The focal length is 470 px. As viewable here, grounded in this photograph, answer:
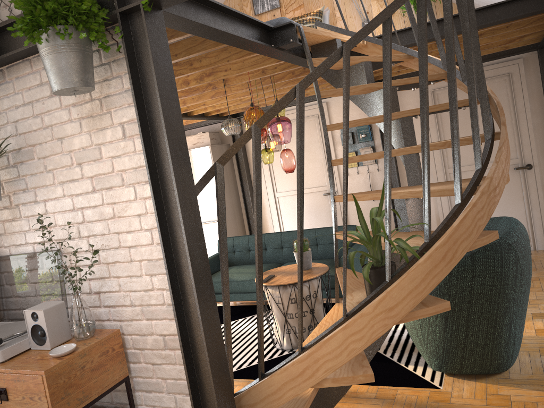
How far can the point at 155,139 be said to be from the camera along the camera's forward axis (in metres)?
2.03

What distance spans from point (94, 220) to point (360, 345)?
4.49ft

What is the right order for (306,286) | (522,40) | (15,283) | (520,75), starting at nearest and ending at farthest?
(15,283) → (306,286) → (522,40) → (520,75)

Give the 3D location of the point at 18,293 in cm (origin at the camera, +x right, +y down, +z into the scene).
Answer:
(-137, 59, 255)

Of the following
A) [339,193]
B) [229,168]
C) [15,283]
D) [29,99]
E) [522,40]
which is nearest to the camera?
[29,99]

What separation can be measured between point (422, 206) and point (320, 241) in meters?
2.67

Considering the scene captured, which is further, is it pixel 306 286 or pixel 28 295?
pixel 306 286

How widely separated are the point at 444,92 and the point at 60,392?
17.8ft

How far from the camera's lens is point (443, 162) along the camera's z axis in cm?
602

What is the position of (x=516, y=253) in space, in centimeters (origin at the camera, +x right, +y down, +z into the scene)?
(150, 43, 289)

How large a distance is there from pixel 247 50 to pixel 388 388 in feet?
7.90

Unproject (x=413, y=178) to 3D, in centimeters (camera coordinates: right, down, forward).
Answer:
(83, -3, 278)

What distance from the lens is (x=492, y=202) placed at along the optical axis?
2.21 metres

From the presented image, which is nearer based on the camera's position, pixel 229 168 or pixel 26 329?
pixel 26 329

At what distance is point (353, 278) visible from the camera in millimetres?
2700

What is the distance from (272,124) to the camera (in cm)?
417

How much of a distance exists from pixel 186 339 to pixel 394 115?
1.85 m

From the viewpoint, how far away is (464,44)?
2372mm

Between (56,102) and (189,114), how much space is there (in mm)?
3779

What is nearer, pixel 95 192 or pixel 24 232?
pixel 95 192

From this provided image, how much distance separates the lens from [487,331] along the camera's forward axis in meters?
2.94

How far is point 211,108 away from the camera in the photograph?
232 inches

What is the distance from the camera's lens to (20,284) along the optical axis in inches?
100
